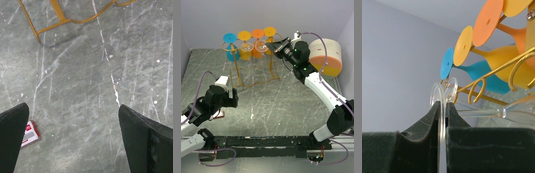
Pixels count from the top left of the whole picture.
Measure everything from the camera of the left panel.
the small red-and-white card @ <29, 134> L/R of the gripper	left
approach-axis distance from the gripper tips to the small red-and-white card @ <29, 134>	3 cm
